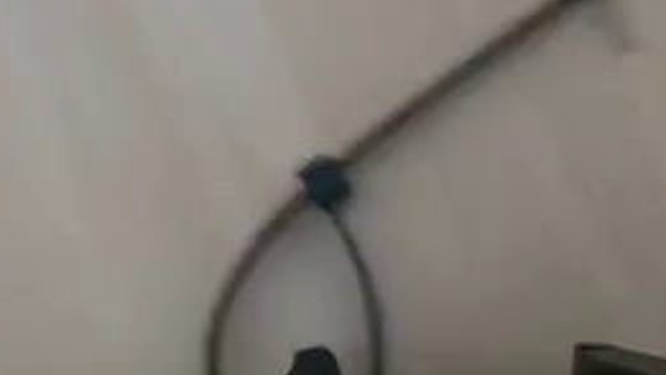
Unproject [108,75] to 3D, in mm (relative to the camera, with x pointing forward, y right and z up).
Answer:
(133, -35, 17)

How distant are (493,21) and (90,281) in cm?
7.3

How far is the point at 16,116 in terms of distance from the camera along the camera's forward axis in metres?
0.135

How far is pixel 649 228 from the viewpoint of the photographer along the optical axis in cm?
11.4

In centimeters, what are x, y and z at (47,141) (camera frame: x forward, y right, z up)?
(13.3, -4.5, 0.7)

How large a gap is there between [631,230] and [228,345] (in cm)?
6.1

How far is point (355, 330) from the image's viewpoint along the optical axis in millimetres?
119

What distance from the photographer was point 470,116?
0.400 feet

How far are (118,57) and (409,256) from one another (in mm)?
56

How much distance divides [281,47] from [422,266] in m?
0.040

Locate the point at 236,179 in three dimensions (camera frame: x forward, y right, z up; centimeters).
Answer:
(12.6, -1.4, 0.1)

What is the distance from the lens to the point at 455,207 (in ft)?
0.393

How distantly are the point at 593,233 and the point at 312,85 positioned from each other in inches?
1.85

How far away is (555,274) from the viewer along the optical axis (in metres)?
0.115

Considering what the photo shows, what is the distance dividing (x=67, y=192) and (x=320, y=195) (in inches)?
1.59

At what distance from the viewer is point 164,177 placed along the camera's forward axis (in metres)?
0.128

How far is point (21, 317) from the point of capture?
0.129 meters

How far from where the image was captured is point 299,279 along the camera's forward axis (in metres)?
0.122
